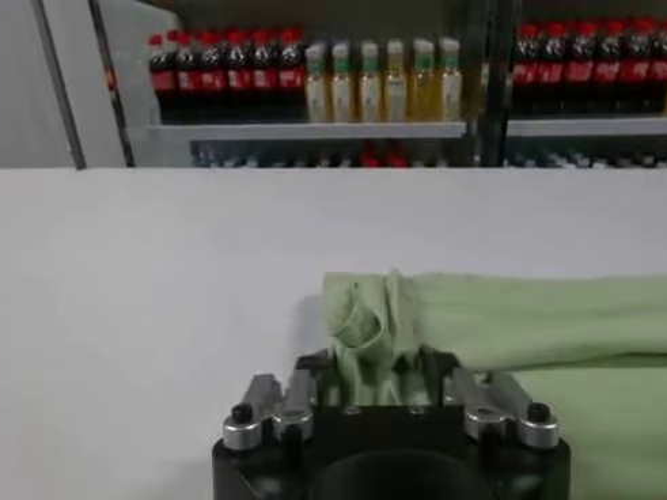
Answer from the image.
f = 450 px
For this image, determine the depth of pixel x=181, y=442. Roughly 8.0 inches.
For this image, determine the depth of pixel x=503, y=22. Roughly 39.8 inches.
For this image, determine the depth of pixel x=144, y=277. Roughly 13.2 inches.
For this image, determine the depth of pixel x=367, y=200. Roughly 18.4 inches.
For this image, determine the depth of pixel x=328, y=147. Roughly 58.6 inches.
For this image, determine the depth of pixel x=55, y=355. Roughly 10.2 inches.
